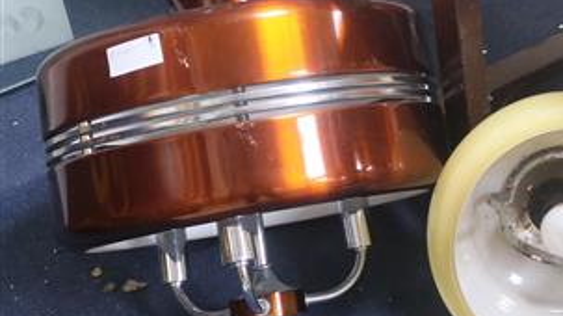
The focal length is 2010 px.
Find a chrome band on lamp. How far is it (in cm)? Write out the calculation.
Pixel: (235, 110)
Edges: (45, 144), (428, 80)
Size in pixels = √((428 − 45)² + (144 − 80)²) = 388 px
Actual size ≈ 37.2 cm
Depth = focal length × actual size / size in pixels = 2010 × 37.2 / 388 = 192.7 cm
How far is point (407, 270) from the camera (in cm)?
214.0
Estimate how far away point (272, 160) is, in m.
1.911
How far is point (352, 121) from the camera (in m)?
1.956
